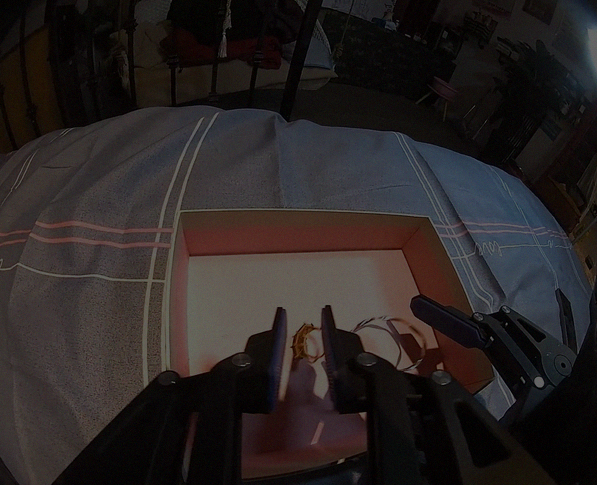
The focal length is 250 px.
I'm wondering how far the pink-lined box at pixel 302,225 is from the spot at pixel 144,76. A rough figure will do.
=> 114 centimeters.
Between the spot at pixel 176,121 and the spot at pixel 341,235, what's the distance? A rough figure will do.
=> 24 centimeters.
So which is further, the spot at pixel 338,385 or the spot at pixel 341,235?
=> The spot at pixel 341,235.
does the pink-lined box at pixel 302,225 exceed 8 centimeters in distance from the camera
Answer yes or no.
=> Yes.
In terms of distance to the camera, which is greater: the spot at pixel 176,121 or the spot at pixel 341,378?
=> The spot at pixel 176,121.
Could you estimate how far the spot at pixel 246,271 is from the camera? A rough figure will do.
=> 18 centimeters.
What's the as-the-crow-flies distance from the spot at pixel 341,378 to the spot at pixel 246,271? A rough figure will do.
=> 12 centimeters.
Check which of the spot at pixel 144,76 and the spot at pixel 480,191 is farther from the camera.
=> The spot at pixel 144,76.
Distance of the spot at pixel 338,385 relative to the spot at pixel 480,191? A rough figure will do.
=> 44 centimeters.
